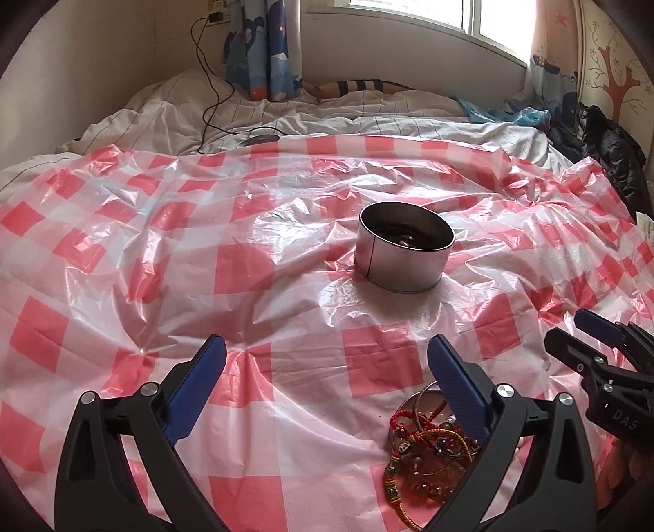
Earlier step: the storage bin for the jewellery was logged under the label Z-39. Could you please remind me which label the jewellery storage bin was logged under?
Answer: Label Z-39
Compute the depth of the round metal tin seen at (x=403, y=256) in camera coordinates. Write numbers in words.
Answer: twenty-one centimetres
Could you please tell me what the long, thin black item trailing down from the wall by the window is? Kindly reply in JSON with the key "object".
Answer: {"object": "power cable"}
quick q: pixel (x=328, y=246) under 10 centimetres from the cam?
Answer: no
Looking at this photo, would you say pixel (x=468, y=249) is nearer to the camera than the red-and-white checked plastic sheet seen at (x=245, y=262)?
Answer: no
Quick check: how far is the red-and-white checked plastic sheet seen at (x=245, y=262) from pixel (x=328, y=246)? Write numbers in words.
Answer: nine centimetres
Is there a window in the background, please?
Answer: Yes, there is.
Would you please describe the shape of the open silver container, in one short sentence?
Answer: It is a short, round cylinder with an open top.
